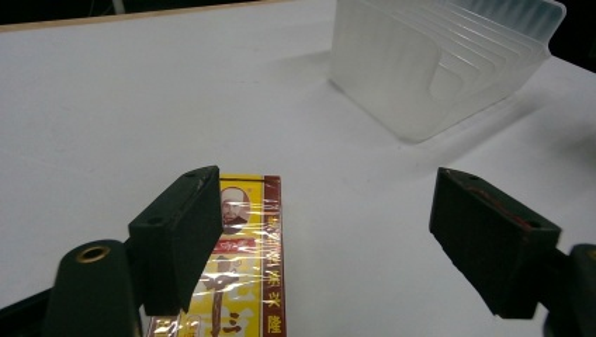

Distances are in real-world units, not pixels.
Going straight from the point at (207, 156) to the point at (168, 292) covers 25.3 cm.
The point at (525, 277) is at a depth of 6.8 cm.
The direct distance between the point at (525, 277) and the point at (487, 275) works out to 0.9 cm.
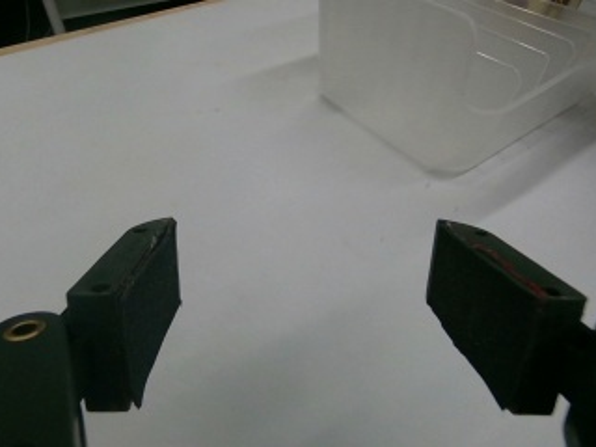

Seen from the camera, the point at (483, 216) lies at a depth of 30.8 cm.
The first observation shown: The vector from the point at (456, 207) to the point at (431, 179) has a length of 27.0 cm.
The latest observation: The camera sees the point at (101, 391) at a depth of 6.8 cm.
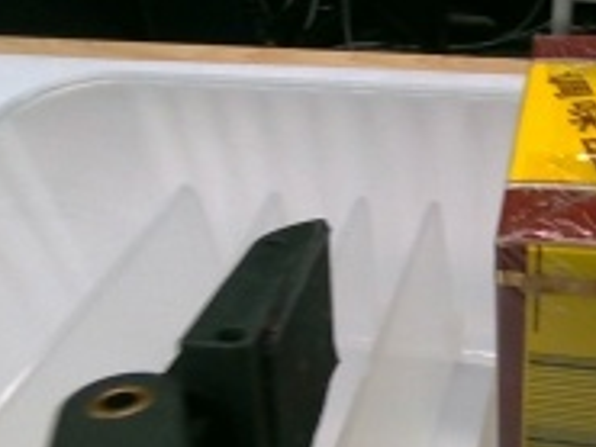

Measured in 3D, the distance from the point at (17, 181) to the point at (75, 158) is 1.8 cm.
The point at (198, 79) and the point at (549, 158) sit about 13.8 cm from each other.
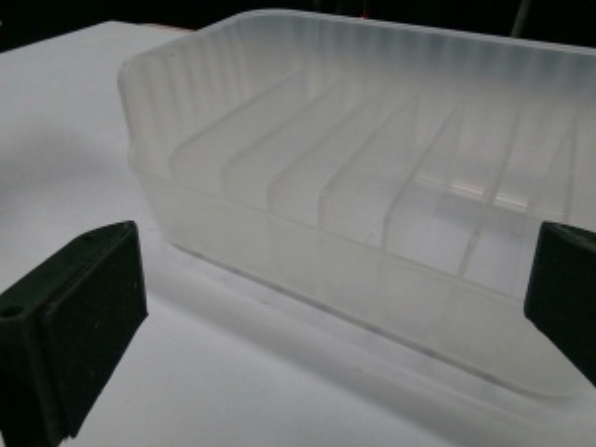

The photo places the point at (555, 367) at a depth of 15.1 cm.
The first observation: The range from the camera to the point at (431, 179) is 33.5 cm.
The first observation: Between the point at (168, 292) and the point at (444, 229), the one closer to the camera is the point at (168, 292).
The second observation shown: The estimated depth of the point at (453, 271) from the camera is 9.4 cm.
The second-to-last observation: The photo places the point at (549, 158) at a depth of 8.6 cm.
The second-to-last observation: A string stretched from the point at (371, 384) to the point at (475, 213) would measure 6.8 cm.
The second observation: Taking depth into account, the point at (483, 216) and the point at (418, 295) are 9.2 cm apart.
